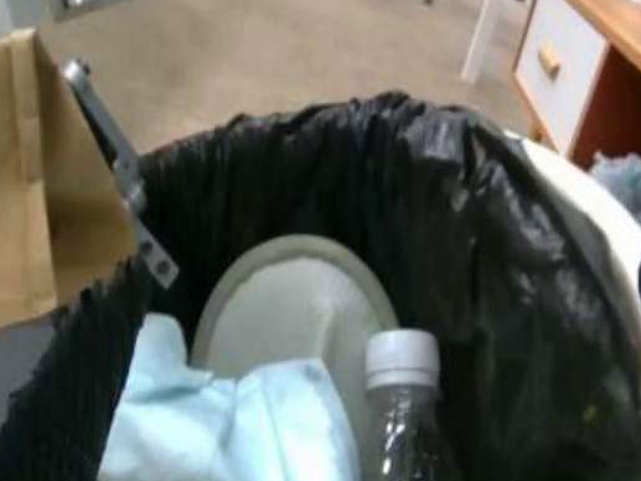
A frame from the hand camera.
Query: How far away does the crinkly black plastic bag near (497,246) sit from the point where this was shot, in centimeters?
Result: It's about 21cm away.
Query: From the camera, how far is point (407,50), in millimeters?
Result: Estimated at 2202mm.
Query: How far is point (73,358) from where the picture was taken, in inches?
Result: 4in, roughly.
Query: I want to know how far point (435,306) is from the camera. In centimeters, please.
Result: 25cm from the camera.
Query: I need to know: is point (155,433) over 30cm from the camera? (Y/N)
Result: N
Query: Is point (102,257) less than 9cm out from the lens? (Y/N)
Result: N
